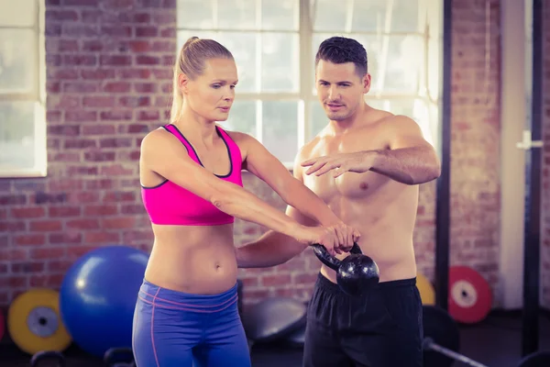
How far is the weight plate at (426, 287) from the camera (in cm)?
483.2
